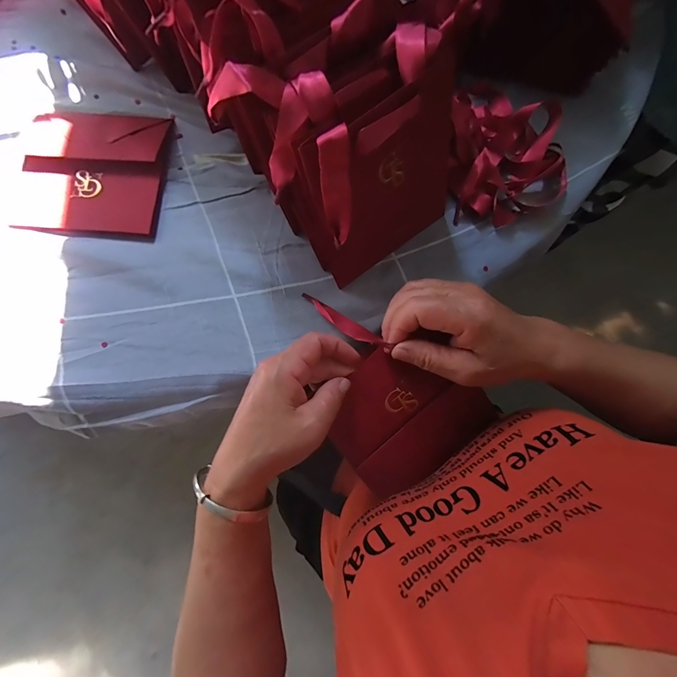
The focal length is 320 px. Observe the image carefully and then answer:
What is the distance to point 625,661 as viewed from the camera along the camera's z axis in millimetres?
135

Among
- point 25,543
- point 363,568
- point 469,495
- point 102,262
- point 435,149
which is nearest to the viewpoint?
point 363,568

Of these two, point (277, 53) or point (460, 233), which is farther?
point (460, 233)

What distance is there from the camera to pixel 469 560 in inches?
7.52

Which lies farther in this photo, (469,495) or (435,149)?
(435,149)

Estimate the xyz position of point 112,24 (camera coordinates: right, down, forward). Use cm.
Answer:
(-21.8, -30.3, 31.3)

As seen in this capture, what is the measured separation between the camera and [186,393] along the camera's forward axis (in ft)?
0.950

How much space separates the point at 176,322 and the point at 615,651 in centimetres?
35.4

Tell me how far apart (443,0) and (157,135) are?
13.47 inches

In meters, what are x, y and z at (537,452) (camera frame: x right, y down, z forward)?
(0.143, 0.082, 0.233)

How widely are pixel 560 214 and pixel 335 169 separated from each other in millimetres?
278

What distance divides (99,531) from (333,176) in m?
1.439

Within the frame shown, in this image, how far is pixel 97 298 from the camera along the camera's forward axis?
0.307m

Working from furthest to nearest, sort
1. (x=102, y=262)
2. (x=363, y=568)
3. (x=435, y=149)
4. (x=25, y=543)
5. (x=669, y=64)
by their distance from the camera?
(x=25, y=543), (x=669, y=64), (x=102, y=262), (x=435, y=149), (x=363, y=568)

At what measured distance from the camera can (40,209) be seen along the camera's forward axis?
0.321m

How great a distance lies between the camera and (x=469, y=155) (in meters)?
0.322

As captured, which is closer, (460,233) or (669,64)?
(460,233)

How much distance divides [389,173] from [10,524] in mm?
1616

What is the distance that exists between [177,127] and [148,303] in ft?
0.656

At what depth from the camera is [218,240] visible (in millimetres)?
325

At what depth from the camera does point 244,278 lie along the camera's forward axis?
31.5 cm

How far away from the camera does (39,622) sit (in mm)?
1044

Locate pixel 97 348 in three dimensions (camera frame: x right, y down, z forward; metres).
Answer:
(-0.220, 0.009, 0.296)
